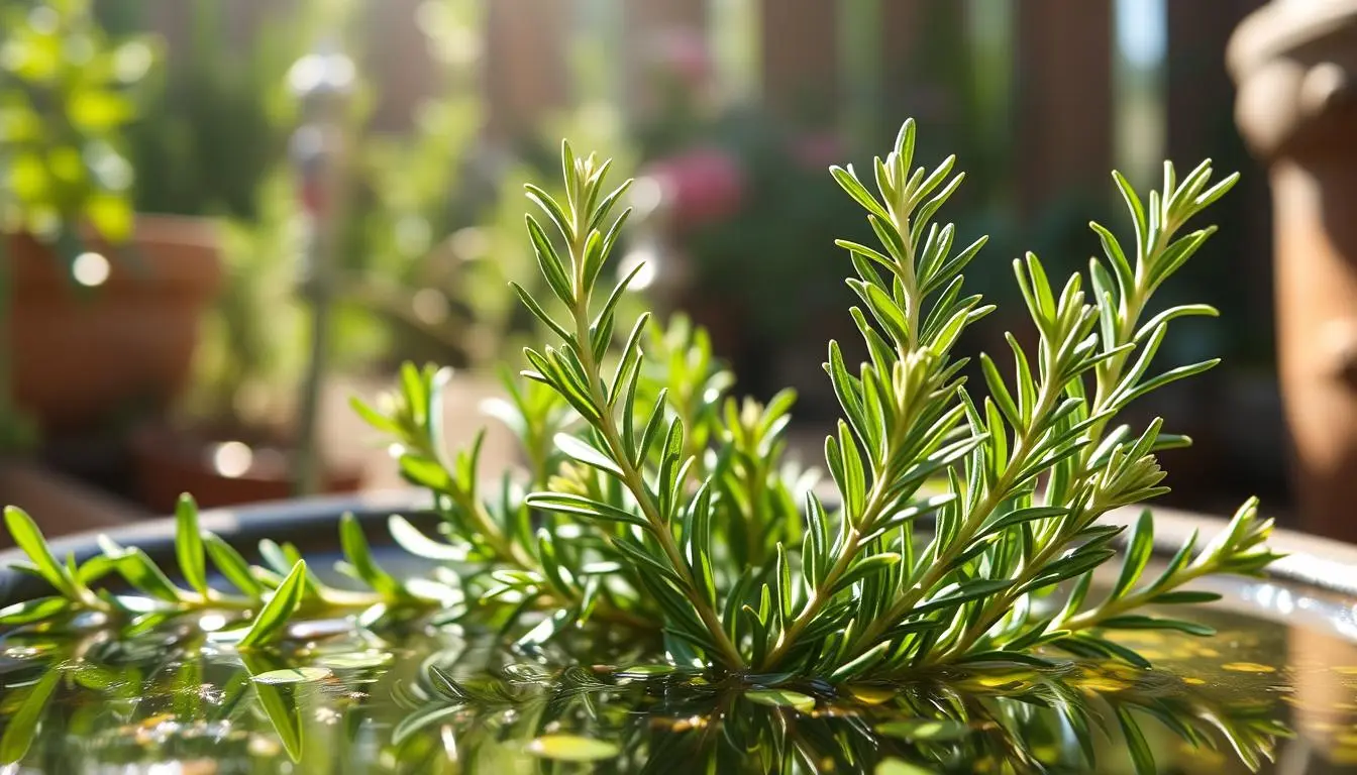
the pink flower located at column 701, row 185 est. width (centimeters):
8
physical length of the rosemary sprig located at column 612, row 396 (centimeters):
13
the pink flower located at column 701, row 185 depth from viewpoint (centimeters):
156
